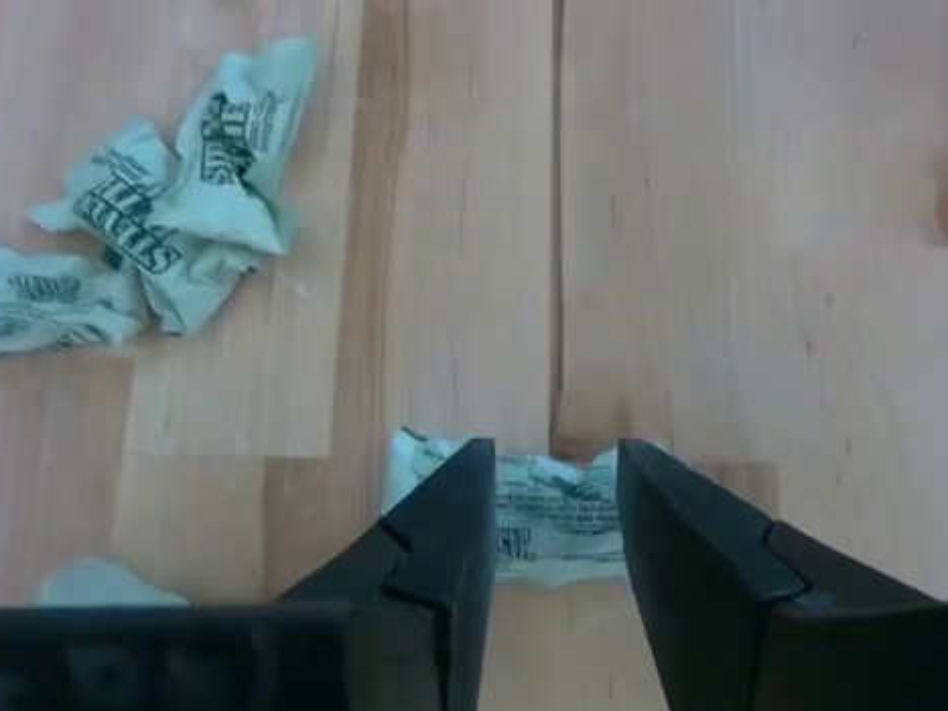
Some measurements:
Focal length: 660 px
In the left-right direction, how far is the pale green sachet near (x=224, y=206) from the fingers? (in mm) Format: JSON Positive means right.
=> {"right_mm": -65}
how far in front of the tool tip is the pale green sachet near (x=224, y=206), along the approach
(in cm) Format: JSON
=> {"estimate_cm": 3.3}
